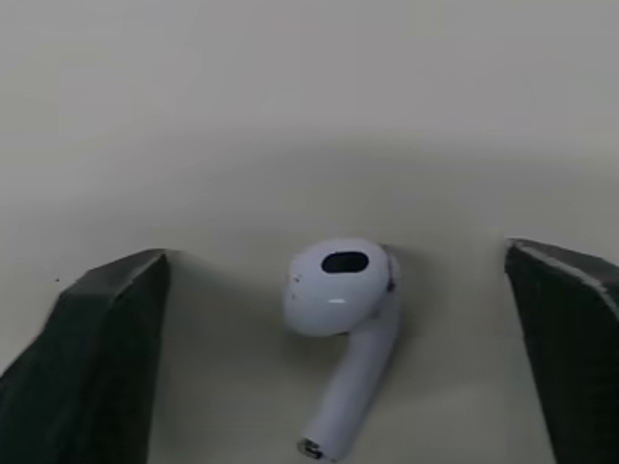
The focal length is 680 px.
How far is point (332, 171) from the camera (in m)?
0.104
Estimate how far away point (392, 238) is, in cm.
10.2
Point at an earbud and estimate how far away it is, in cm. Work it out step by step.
Pixel: (345, 284)
Edges: (342, 238), (342, 457)
Size in pixels = 457 - 238 = 219 px
Physical size ≈ 3.1 cm
Depth = focal length × physical size / size in pixels = 680 × 3.1 / 219 = 9.6 cm
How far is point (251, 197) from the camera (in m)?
0.103
